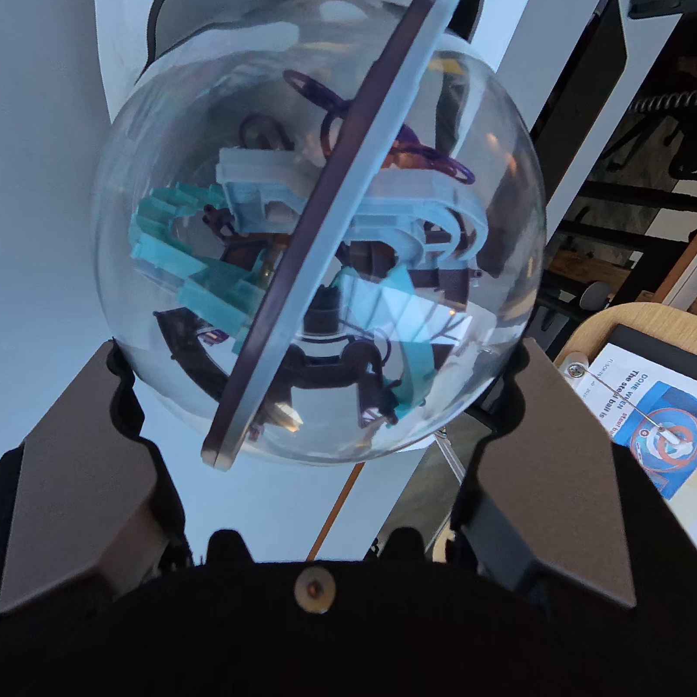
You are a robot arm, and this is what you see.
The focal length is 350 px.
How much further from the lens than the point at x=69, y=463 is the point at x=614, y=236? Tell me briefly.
About 1.588 metres.
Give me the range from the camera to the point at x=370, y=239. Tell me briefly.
Somewhere near 0.072 metres.
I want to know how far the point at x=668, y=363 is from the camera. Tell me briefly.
Somewhere near 0.300 metres.
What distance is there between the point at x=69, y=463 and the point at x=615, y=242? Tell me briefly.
Roughly 2.066 metres in a straight line.
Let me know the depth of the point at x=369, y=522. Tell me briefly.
Looks like 0.575 metres.
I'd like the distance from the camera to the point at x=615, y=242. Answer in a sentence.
Its depth is about 1.653 metres.
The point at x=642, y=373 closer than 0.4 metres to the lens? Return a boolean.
True
